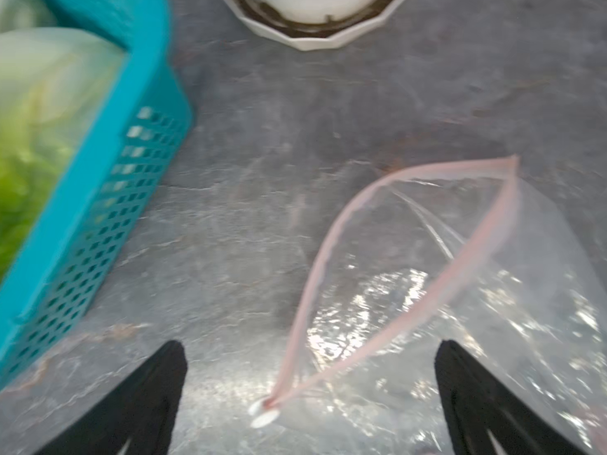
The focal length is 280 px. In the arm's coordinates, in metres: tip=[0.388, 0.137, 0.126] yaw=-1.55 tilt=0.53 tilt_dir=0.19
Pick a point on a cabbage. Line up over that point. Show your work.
Cabbage: pixel (5, 103)
Spot straight below the gripper: (323, 283)
Offset right in the image ≈ -0.161 m
Offset up in the image ≈ 0.098 m
Image right, in the arm's axes = (cos(yaw), sin(yaw)) = (cos(-1.55), sin(-1.55)) = (0.021, -1.000)
Image up, in the arm's axes = (-sin(yaw), cos(yaw)) = (1.000, 0.021)
Move = offset right × image right + offset up × image up = -0.161 × (0.021, -1.000) + 0.098 × (1.000, 0.021) = (0.095, 0.163) m
New position = tip + move = (0.388, 0.137) + (0.095, 0.163) = (0.483, 0.300) m
Length of the move = √(0.095² + 0.163²) = 0.189 m
Already lined up (within 0.02 m)? 0.189 ≥ 0.02, so no
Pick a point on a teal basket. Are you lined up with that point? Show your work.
Teal basket: pixel (5, 344)
Spot straight below the gripper: (323, 283)
Offset right in the image ≈ -0.125 m
Offset up in the image ≈ -0.004 m
Image right, in the arm's axes = (cos(yaw), sin(yaw)) = (cos(-1.55), sin(-1.55)) = (0.021, -1.000)
Image up, in the arm's axes = (-sin(yaw), cos(yaw)) = (1.000, 0.021)
Move = offset right × image right + offset up × image up = -0.125 × (0.021, -1.000) + (-0.004) × (1.000, 0.021) = (-0.007, 0.125) m
New position = tip + move = (0.388, 0.137) + (-0.007, 0.125) = (0.381, 0.262) m
Length of the move = √((-0.007)² + 0.125²) = 0.125 m
Lined up (within 0.02 m)? 0.125 ≥ 0.02, so no
